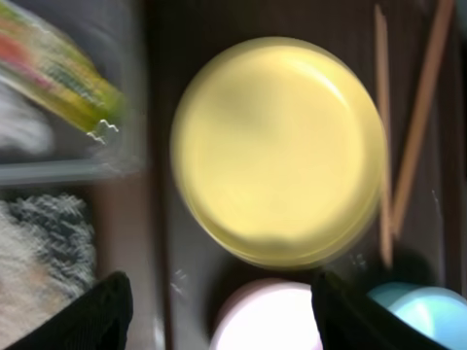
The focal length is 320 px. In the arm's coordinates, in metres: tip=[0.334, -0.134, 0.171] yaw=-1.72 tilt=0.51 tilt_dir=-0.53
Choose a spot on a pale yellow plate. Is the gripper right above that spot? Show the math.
Pale yellow plate: pixel (278, 139)
Spot straight below the gripper: (175, 217)
Offset right in the image ~ 0.089 m
Offset up in the image ~ 0.069 m
Image right, in the arm's axes = (cos(yaw), sin(yaw)) = (cos(-1.72), sin(-1.72)) = (-0.149, -0.989)
Image up, in the arm's axes = (-sin(yaw), cos(yaw)) = (0.989, -0.149)
Move = offset right * image right + offset up * image up = 0.089 * (-0.149, -0.989) + 0.069 * (0.989, -0.149) = (0.055, -0.098) m
New position = tip + move = (0.334, -0.134) + (0.055, -0.098) = (0.389, -0.232) m
Length of the move = sqrt(0.055**2 + (-0.098)**2) = 0.112 m
Lined up (within 0.02 m)? 0.112 >= 0.02, so no
